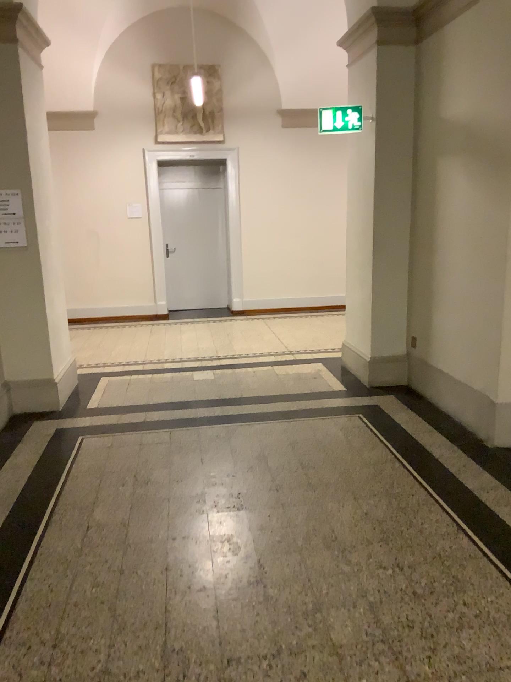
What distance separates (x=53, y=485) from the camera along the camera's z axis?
3.28 m

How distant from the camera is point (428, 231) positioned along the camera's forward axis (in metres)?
4.50

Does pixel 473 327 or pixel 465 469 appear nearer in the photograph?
pixel 465 469

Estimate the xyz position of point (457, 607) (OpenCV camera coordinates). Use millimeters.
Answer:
(789, 1062, 2184)

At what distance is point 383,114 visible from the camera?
4.61m

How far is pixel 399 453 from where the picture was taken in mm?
3582

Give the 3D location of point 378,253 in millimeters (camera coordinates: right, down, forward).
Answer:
(1063, -691, 4844)

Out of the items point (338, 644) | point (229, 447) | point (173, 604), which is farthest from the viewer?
point (229, 447)

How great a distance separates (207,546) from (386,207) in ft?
10.6

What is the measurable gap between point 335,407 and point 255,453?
3.36ft

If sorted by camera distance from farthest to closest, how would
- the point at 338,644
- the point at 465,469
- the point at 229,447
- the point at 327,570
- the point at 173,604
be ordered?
1. the point at 229,447
2. the point at 465,469
3. the point at 327,570
4. the point at 173,604
5. the point at 338,644

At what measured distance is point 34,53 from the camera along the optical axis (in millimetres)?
4344

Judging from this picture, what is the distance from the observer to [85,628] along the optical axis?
2125 millimetres

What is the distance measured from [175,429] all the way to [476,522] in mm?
2127

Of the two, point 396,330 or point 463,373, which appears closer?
point 463,373

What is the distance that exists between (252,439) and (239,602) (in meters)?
1.64

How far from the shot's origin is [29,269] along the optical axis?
4.45m

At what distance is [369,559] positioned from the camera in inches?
98.3

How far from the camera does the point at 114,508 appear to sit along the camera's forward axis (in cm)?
299

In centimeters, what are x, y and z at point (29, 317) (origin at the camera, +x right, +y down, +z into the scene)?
(-181, -13, 453)

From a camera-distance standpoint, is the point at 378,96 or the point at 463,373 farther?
the point at 378,96

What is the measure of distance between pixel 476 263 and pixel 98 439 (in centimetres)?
283

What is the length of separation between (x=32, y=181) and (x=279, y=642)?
3731mm
